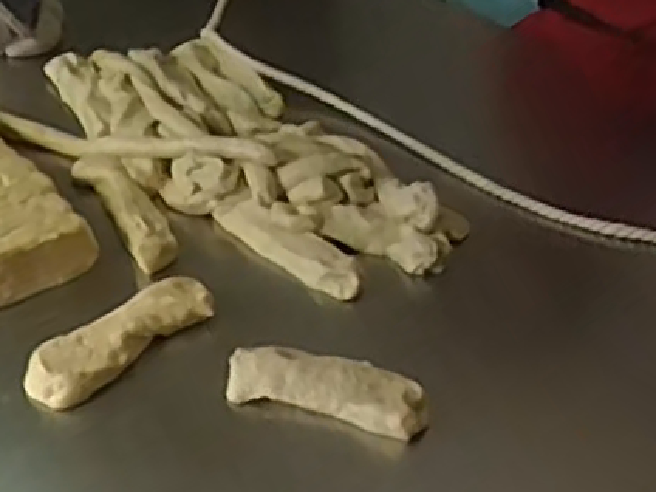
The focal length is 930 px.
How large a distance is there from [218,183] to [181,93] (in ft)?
0.54

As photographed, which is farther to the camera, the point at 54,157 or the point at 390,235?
the point at 54,157

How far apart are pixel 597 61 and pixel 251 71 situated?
1.395ft

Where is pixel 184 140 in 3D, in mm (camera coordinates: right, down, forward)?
(-127, -94, 836)

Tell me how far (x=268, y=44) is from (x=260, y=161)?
621 mm

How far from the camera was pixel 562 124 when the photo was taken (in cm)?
120.2

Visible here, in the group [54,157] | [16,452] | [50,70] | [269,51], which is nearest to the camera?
[16,452]

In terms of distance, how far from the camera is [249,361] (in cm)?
65.6

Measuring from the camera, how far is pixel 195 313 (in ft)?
2.30

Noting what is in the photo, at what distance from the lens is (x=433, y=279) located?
0.77 m

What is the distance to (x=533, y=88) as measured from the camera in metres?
1.24

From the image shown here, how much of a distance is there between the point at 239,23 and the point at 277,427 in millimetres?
838

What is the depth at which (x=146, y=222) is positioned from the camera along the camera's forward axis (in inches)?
30.38

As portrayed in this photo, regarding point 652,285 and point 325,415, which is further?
point 652,285

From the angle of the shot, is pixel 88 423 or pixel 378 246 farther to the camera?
pixel 378 246

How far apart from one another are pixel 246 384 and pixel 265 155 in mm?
229

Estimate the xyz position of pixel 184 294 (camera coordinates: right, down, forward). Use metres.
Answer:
(-0.107, 0.036, 0.701)

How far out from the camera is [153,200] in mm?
819

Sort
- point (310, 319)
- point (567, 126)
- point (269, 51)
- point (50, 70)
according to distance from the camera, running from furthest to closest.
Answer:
point (269, 51)
point (567, 126)
point (50, 70)
point (310, 319)

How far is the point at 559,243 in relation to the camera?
2.721 feet

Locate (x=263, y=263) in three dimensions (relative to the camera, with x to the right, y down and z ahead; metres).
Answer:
(-0.053, 0.015, 0.779)

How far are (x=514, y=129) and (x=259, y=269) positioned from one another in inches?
24.77

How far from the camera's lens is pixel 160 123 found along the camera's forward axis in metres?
0.88
